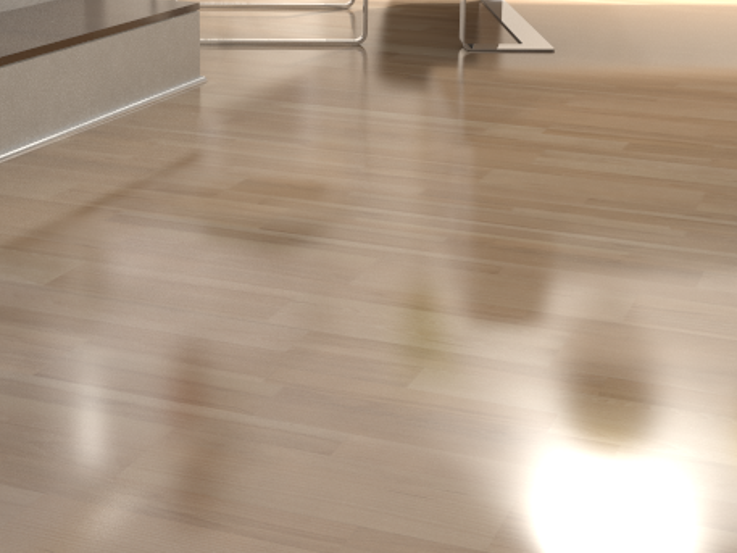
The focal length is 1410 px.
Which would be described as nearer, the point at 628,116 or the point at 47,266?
the point at 47,266

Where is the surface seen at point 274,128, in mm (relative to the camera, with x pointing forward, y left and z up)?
(2308, 153, 243)

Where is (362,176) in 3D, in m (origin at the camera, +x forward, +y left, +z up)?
(2.04, 0.01, 0.14)

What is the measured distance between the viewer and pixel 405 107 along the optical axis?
8.10 ft

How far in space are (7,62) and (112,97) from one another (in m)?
0.31

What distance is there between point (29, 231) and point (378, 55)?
1.29 metres

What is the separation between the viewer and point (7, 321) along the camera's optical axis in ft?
4.91

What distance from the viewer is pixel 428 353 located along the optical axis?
4.68 ft

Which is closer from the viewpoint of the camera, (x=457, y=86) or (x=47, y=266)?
(x=47, y=266)

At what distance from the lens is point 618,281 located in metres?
1.63

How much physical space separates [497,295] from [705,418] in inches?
13.7

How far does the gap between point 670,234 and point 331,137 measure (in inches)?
25.9

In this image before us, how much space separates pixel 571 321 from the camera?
151 cm

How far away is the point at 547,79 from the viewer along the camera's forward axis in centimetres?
271

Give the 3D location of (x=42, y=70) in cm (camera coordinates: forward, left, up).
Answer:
(217, 50, 32)

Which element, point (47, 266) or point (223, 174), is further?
point (223, 174)

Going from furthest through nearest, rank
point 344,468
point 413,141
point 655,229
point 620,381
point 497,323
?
point 413,141, point 655,229, point 497,323, point 620,381, point 344,468

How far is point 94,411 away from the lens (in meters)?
1.30

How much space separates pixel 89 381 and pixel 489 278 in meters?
0.50

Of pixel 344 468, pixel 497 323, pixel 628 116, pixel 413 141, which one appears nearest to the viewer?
pixel 344 468

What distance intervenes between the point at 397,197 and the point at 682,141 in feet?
1.90

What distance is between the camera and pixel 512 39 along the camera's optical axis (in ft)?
10.3

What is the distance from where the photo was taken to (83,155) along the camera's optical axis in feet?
6.99
